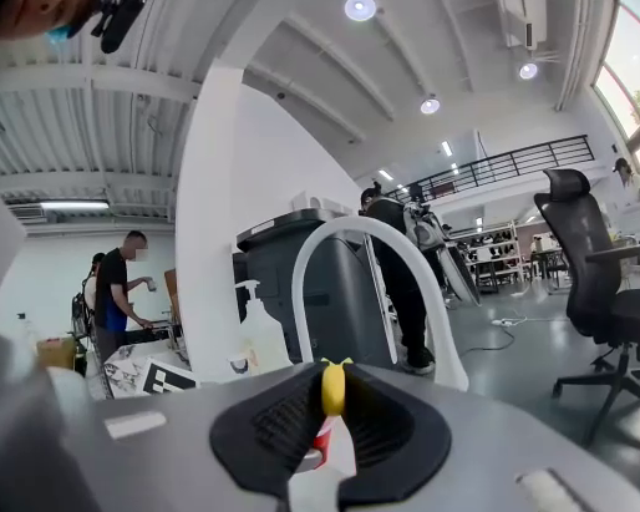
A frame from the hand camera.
(1) what depth is the brush at pixel [334, 389] at
A) 85 millimetres
B) 53 millimetres
C) 33 millimetres
Solution: A
(2) Kindly provide the distance between point [336, 196] and point [443, 381].
A) 3089 millimetres
B) 6219 millimetres
Solution: A
(3) What's the depth to point [371, 227]?
A) 352 millimetres
B) 80 millimetres
C) 168 millimetres
Solution: C
(4) Now determine: point [336, 196] or point [443, 381], which is farther from the camera?
A) point [336, 196]
B) point [443, 381]
Solution: A
(5) At what distance from the camera does point [497, 267] appear?
A) 745 millimetres
B) 1597 millimetres
C) 348 millimetres
D) 3422 millimetres
Solution: D
(6) Is point [318, 212] more distant from the camera than 500 millimetres?
A) Yes
B) No
Solution: A
(7) Point [446, 344]: more than 200 millimetres from the lens or not?
A) No
B) Yes
Solution: A
